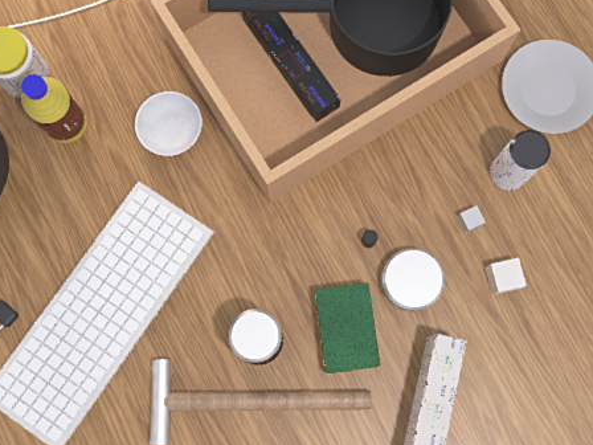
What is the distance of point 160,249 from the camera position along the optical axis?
1274 millimetres

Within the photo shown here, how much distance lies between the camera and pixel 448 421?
115.6 centimetres

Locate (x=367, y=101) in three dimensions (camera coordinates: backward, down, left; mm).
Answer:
(-1323, -176, -103)

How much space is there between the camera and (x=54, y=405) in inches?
48.71

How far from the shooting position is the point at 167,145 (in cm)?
131.1

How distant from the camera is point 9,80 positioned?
4.088 ft

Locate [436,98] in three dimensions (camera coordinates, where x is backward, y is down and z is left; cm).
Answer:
(-130.8, -17.8, -20.1)

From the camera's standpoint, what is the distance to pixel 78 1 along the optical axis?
135.6 centimetres

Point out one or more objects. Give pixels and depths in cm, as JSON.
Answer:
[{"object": "plate", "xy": [551, 86], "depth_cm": 132.5}, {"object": "jar", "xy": [9, 58], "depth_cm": 122.2}, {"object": "can", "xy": [412, 280], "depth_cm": 124.4}]

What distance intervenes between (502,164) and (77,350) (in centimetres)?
62.6

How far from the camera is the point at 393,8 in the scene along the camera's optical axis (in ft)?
4.41

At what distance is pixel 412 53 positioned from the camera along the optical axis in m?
1.25
